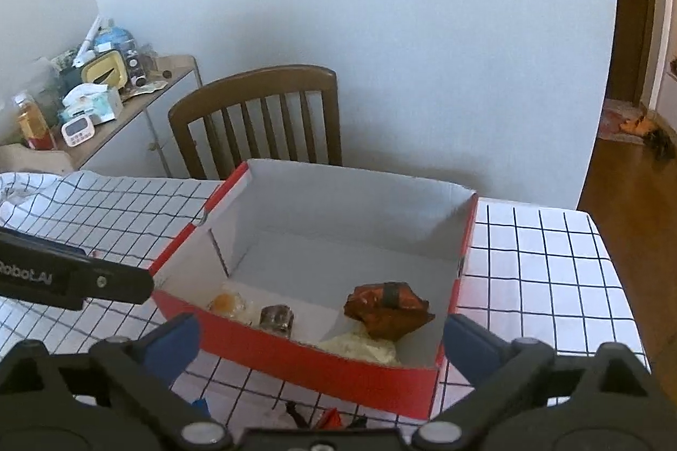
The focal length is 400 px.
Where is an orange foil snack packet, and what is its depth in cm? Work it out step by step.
Pixel: (390, 310)
Edge pixels: (360, 286), (412, 330)
Size in the image = √((412 − 360)² + (330 − 286)²) = 68 px
Physical size ≈ 6.4 cm
Depth = focal length × physical size ÷ size in the image = 400 × 6.4 ÷ 68 = 37.6 cm
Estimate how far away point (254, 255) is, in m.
0.518
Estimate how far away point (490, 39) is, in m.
0.963
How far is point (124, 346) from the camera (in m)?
0.085
